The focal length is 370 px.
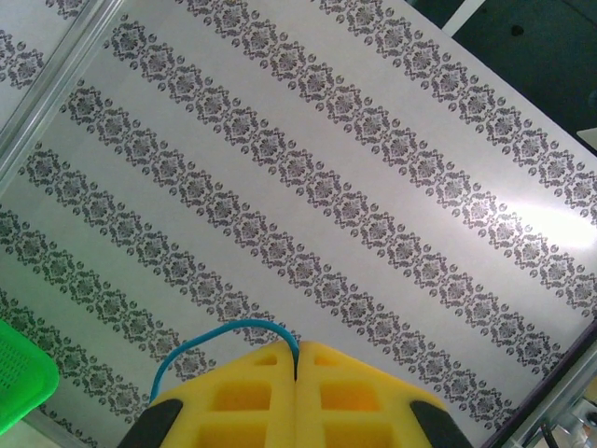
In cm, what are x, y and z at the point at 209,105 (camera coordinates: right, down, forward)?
(-14.2, -20.9, 62.8)

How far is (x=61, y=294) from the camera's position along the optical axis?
0.666m

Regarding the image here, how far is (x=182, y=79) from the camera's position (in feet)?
2.050

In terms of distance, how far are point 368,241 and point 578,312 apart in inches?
15.67

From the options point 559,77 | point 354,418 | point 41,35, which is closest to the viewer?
point 354,418

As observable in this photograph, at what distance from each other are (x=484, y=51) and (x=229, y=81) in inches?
132.83

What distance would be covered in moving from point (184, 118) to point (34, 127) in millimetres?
256

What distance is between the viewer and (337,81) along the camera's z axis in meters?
0.617

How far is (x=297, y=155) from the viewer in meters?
0.632

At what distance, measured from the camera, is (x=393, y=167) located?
2.063 ft

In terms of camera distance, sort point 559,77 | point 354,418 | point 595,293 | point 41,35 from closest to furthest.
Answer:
point 354,418 < point 41,35 < point 595,293 < point 559,77

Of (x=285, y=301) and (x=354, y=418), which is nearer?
(x=354, y=418)

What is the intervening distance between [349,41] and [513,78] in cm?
328.9

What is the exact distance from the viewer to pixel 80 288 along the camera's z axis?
665 millimetres

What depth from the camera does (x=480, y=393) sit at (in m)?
0.667

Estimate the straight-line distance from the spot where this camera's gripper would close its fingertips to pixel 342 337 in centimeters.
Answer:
59.9

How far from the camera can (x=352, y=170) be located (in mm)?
632

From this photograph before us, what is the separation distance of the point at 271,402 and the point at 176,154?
2.053 feet

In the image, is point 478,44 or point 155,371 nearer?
point 155,371

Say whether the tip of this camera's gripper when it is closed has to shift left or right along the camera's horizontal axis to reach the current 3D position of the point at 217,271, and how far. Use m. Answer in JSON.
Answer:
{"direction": "left", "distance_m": 0.134}

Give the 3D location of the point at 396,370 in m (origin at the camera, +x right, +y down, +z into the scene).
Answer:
(0.191, 0.261, 0.666)

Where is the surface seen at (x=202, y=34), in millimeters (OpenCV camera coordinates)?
(-151, -326, 616)

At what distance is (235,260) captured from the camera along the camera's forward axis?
2.142 ft

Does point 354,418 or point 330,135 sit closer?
point 354,418

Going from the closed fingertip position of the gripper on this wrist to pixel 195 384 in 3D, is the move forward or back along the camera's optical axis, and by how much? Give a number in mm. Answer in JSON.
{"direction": "back", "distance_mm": 24}

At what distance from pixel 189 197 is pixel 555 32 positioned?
368.4 cm

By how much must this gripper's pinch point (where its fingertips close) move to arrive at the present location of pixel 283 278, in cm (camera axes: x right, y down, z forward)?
(-1.7, 5.7, 56.0)
